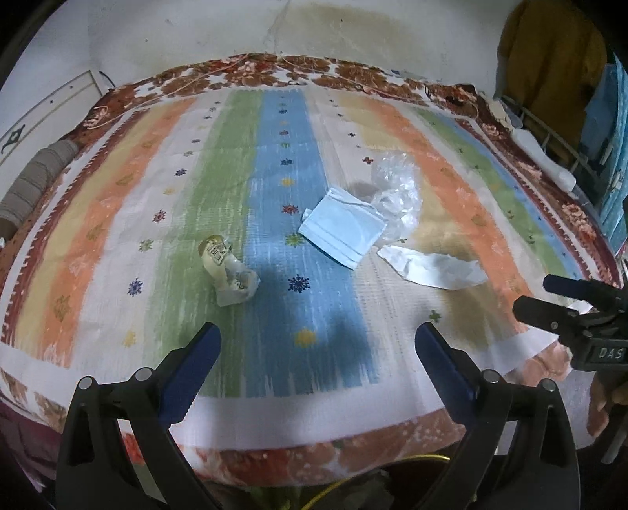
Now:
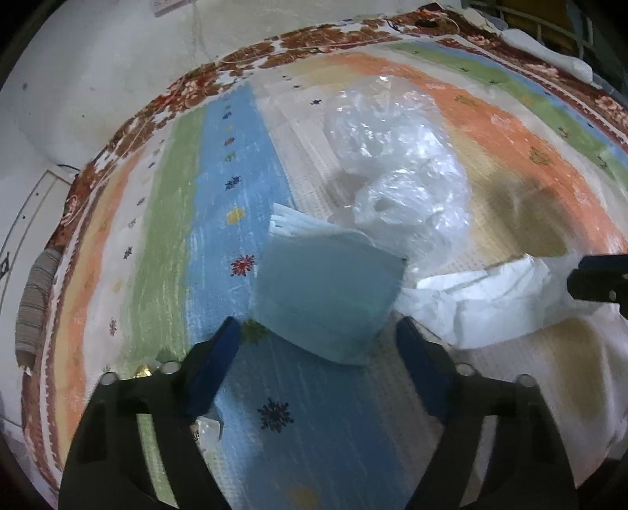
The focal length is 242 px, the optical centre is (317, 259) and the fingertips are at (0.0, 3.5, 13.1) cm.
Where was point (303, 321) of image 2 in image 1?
[330, 238]
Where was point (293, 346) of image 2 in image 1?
[319, 251]
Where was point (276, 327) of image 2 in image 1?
[313, 239]
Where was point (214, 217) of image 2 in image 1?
[271, 177]
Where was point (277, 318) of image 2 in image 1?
[316, 234]
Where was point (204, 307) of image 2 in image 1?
[261, 221]
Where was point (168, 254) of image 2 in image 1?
[230, 185]
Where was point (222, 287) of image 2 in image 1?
[274, 215]
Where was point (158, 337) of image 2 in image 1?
[214, 230]
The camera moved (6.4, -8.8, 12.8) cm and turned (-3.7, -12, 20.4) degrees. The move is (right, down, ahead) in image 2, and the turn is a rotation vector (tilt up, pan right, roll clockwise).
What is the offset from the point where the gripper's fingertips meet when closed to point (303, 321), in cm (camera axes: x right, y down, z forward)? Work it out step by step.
Same point in image 1: (330, 238)
Lens distortion: small
With the camera's turn undone = (330, 238) rotated by (3.7, 12, -20.4) degrees = (370, 209)
Disparity in y = 209 - 321 = -112 px
Pixels from centre = 209 - 259 = -50 px
Depth = (focal length * move down - pixels from centre * move ahead) / disparity = (242 * (-8.8) - (-50) * 12.8) / (-112) = (-2129.6 - (-640)) / (-112) = -1489.6 / (-112) = 13.3 cm
Right of the camera = (x - centre x) * depth / focal length = (303 - 317) * 13.3 / 242 = -0.8 cm
Down from the camera = (y - centre y) * depth / focal length = (321 - 259) * 13.3 / 242 = 3.4 cm
From the fingertips = (right, down, depth) - fingertips = (-0.8, 3.4, 13.3) - (0.0, 3.5, 13.1) = (-0.8, -0.1, 0.2) cm
If I closed now, would that point be between the fingertips? yes
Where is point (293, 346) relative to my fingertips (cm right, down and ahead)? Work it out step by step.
Same point in image 1: (319, 251)
Lens distortion: small
With the camera's turn undone = (319, 251) rotated by (3.7, 12, -20.4) degrees = (364, 226)
Disparity in y = 226 - 346 = -120 px
Pixels from centre = 226 - 259 = -33 px
Depth = (focal length * move down - pixels from centre * move ahead) / disparity = (242 * (-8.8) - (-33) * 12.8) / (-120) = (-2129.6 - (-422.4)) / (-120) = -1707.2 / (-120) = 14.2 cm
Right of the camera ≈ -1.5 cm
Down from the camera ≈ 5.4 cm
From the fingertips = (right, down, depth) - fingertips = (-1.5, 5.4, 14.2) - (0.0, 3.5, 13.1) = (-1.5, 1.9, 1.1) cm
If I closed now, would that point be between the fingertips? no
